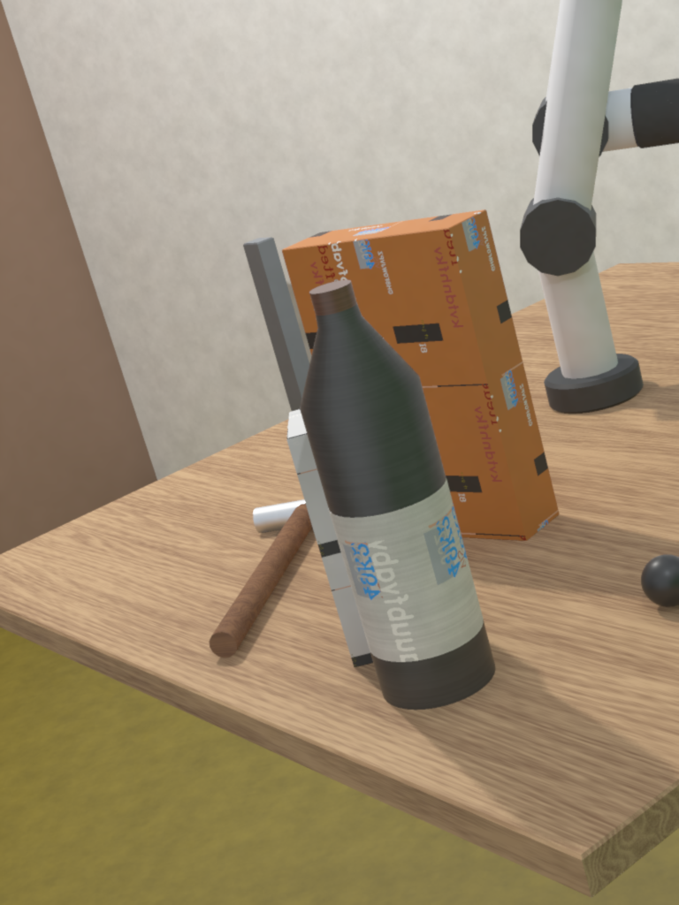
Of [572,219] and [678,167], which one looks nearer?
[572,219]

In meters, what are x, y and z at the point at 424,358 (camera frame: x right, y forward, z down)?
(0.076, 1.285, -0.084)

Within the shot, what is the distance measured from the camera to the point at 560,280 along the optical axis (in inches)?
61.73

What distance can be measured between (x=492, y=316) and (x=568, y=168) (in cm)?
34.2

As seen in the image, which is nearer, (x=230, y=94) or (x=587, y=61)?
(x=587, y=61)

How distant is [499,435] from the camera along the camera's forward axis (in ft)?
4.15

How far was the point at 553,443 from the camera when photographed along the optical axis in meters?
1.53

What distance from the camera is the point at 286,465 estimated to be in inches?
67.39

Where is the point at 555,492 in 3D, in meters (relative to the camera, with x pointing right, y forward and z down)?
(0.209, 1.390, 0.039)

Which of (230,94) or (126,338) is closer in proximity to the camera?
(230,94)

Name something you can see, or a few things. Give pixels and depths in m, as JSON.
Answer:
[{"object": "hammer", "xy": [263, 574], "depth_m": 1.327}, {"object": "bottle", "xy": [392, 511], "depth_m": 1.001}]

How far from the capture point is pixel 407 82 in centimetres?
389.4

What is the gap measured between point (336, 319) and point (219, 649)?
36.5 centimetres

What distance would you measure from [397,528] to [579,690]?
17.3 cm

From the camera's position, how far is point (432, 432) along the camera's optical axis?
1021 millimetres

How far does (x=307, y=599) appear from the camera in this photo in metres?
1.30

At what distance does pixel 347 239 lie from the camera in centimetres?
129.5

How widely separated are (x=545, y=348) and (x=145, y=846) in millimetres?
1360
